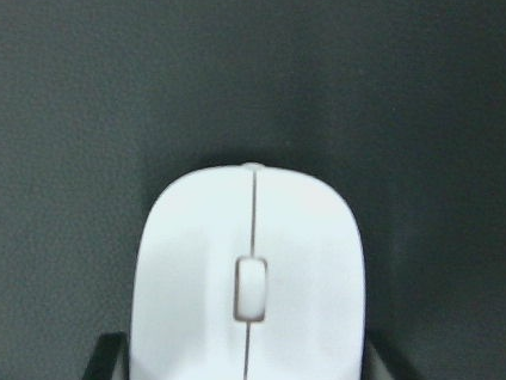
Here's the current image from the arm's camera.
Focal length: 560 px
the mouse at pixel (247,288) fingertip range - 37 millimeters
